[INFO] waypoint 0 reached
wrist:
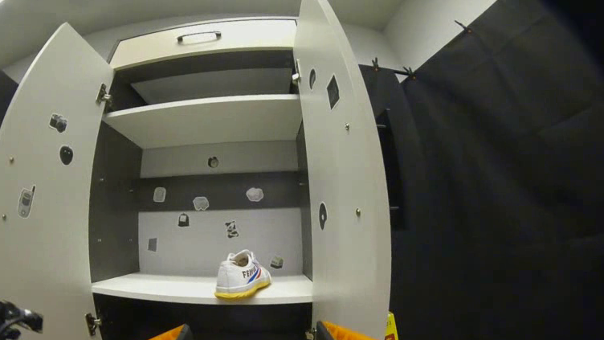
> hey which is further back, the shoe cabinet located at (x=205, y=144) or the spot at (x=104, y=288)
the shoe cabinet located at (x=205, y=144)
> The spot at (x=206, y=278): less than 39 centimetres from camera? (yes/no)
no
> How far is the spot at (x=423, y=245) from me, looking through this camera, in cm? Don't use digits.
eighty-nine centimetres
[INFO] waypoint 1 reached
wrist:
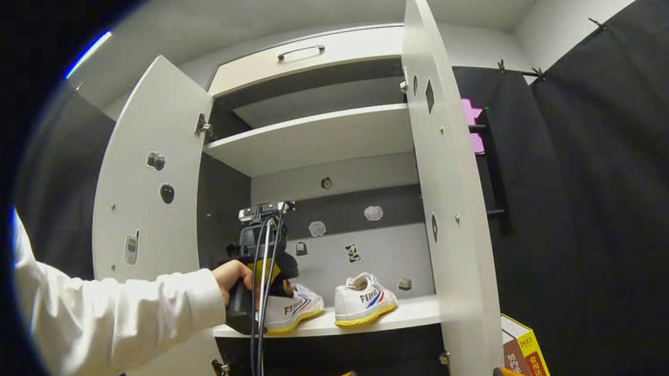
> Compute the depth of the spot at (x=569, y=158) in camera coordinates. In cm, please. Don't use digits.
seventy-six centimetres
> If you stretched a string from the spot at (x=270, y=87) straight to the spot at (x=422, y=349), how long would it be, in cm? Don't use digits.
eighty-nine centimetres
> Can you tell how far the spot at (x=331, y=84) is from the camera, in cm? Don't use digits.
sixty-eight centimetres
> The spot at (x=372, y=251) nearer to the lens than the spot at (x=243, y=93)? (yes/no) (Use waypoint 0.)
yes
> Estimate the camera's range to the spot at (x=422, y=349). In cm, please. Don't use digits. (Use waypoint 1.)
sixty-two centimetres
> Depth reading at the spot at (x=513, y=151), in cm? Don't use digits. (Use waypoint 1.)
eighty-seven centimetres
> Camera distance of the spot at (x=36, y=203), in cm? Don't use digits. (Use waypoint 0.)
twenty-four centimetres
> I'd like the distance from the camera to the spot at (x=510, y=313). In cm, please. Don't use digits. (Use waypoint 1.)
sixty-nine centimetres
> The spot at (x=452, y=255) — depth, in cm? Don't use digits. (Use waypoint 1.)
twenty-six centimetres
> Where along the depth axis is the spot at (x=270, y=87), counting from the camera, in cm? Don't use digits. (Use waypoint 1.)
sixty-six centimetres
